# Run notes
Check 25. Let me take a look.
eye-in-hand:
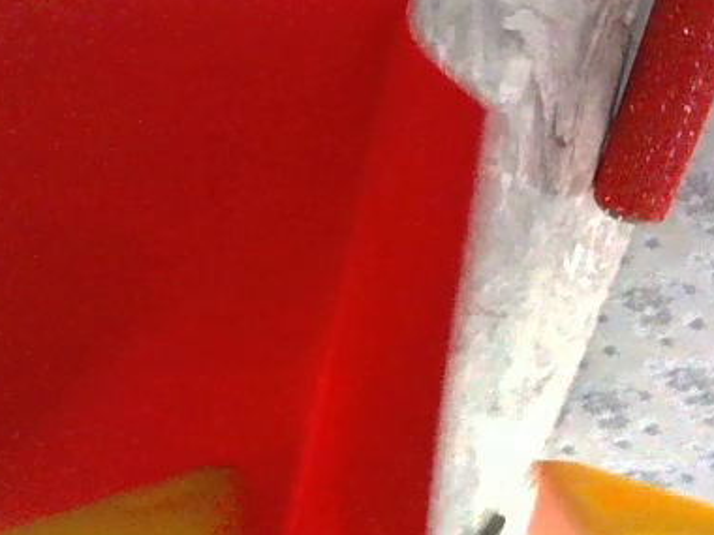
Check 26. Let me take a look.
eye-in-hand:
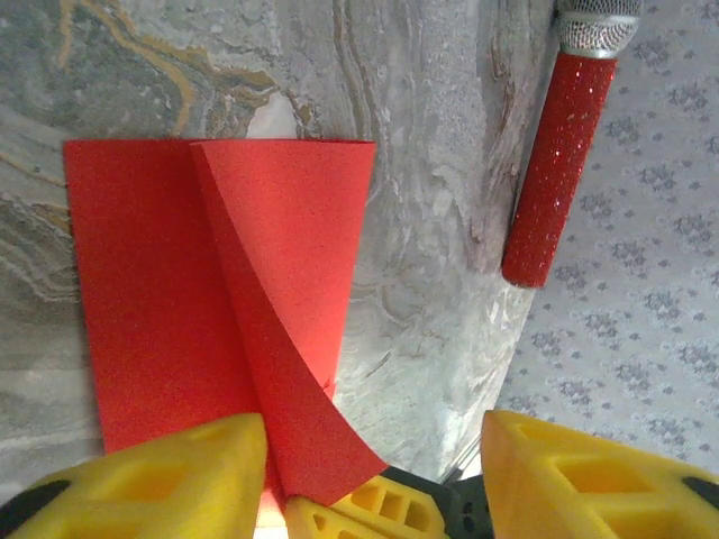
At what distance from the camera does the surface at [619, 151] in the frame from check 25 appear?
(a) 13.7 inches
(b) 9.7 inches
(a)
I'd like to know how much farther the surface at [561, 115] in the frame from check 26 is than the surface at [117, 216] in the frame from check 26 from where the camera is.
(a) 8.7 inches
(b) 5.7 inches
(a)
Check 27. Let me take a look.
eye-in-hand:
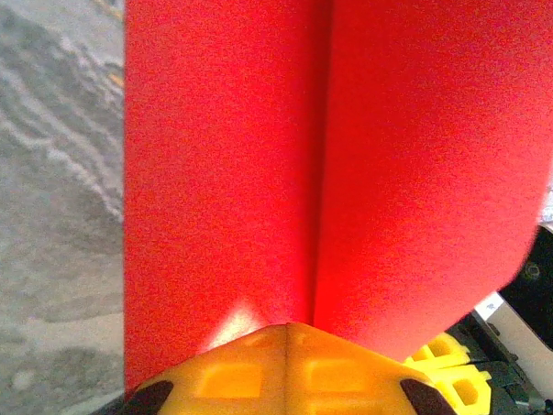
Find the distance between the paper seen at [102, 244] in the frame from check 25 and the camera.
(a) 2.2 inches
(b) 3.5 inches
(b)
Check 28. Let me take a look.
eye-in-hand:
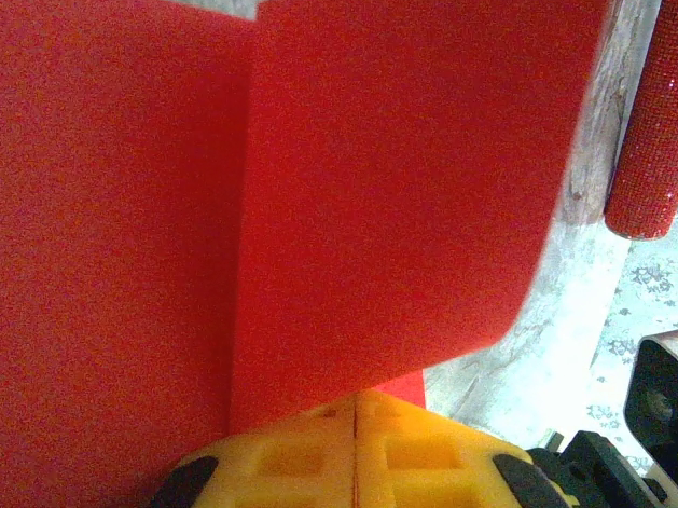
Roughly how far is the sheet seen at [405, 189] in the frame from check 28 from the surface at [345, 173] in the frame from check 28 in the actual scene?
0.5 inches
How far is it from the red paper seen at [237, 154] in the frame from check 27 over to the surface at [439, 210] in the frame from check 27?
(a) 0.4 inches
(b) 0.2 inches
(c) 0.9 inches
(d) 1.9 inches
(d)
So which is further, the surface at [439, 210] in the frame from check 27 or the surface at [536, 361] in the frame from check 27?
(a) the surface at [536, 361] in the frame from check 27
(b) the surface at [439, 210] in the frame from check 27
(a)
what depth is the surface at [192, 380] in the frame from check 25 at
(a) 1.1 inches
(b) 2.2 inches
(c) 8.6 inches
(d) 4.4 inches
(d)
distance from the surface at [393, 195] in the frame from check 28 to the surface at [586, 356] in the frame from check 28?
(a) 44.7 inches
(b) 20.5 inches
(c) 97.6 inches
(b)
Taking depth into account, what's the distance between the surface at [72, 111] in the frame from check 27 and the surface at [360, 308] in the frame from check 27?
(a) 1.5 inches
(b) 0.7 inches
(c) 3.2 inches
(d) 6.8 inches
(c)
